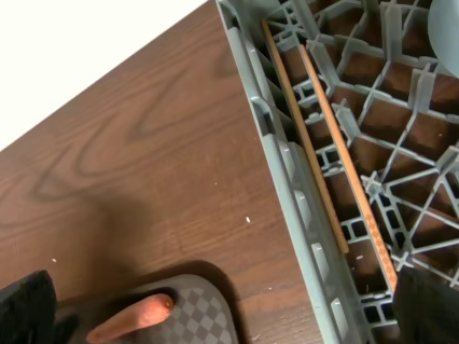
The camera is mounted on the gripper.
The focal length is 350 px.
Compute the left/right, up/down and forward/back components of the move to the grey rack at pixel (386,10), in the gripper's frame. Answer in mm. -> 115 to the right, 72 up, 191 forward
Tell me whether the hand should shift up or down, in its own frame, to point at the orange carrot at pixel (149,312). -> down
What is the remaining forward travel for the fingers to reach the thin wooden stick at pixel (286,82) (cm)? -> 26.9
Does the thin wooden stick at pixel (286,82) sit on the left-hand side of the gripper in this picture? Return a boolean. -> False
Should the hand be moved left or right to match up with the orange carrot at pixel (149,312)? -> left
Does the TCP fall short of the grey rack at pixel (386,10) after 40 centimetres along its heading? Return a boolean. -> False
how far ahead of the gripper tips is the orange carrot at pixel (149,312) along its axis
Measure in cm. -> 19.6
